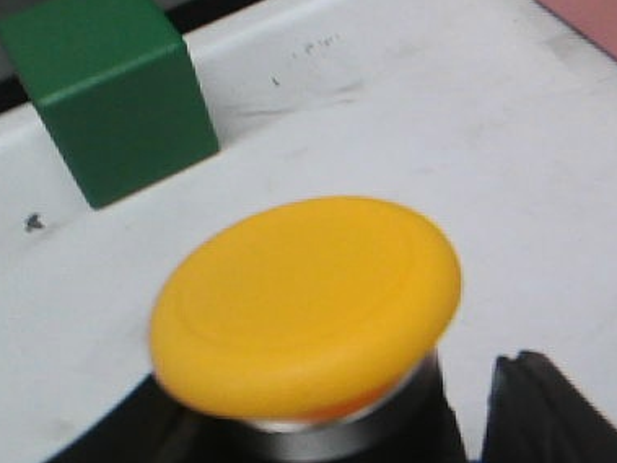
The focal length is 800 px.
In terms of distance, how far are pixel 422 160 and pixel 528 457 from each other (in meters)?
0.183

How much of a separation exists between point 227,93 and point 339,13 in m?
0.061

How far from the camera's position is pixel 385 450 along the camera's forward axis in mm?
99

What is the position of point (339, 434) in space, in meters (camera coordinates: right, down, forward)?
(0.004, 0.024, 0.096)

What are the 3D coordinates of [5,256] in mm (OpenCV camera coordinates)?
(-98, 8, 270)

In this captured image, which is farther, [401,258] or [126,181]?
[126,181]

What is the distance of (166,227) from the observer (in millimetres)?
269

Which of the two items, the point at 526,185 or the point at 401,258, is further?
the point at 526,185

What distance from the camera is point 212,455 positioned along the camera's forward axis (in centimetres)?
10.4

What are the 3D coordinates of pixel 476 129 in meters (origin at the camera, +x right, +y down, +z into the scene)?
(0.059, -0.036, 0.279)

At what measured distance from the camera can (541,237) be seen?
0.245 metres

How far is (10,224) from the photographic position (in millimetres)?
279

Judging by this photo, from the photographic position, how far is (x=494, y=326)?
8.99 inches

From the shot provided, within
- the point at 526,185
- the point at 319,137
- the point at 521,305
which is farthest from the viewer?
the point at 319,137

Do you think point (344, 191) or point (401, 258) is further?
point (344, 191)

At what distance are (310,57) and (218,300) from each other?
0.744 feet

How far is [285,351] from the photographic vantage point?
3.57 inches

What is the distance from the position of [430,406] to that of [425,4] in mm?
254

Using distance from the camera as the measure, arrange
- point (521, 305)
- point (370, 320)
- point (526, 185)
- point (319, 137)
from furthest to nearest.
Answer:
point (319, 137) > point (526, 185) > point (521, 305) > point (370, 320)

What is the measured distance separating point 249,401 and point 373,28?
25.3 cm

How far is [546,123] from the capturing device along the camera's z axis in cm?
27.5

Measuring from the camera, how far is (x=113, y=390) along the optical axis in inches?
9.19

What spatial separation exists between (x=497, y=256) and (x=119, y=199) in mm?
128
